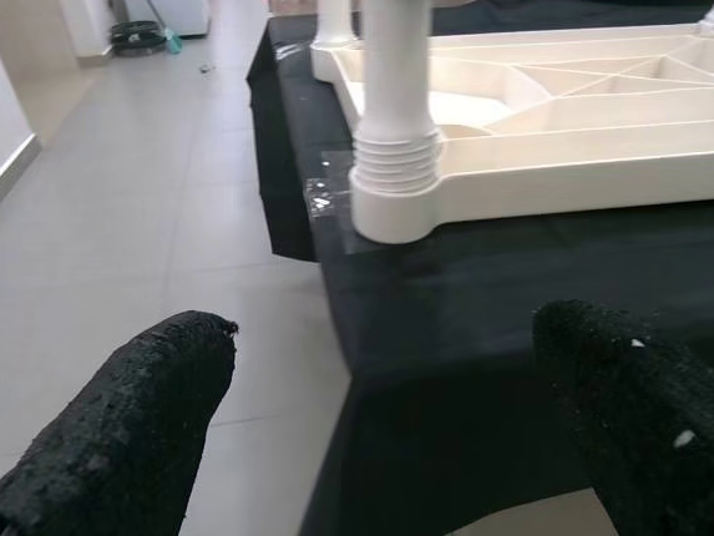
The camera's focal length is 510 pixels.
Q1. Could you estimate how far point column 479, row 342 is from the camera?
A1. 23.0 cm

Q2. Which one is less deep in the scene, point column 370, row 324 or point column 318, row 106?
A2. point column 370, row 324

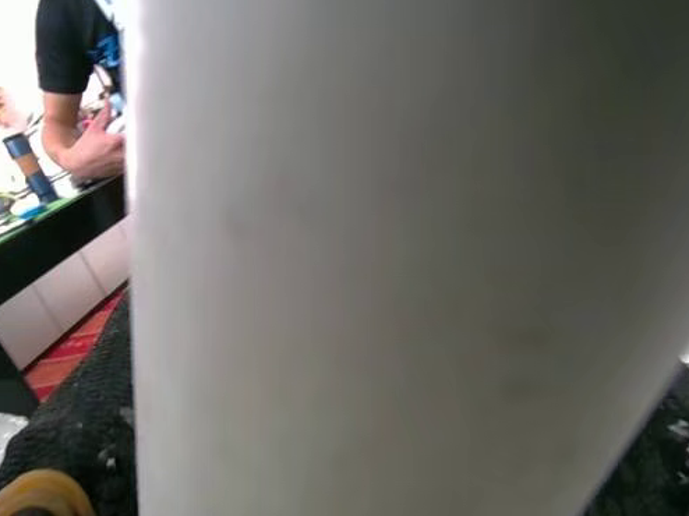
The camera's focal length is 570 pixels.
Q3. Could you estimate how far point column 67, row 512 is from the camera?
A3. 6.1 cm

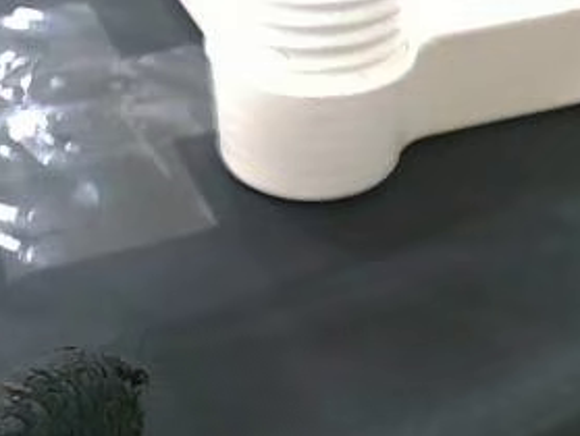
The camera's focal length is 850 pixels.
Q4. Could you estimate how far point column 163, row 291 is from the camera?
A4. 19.3 cm

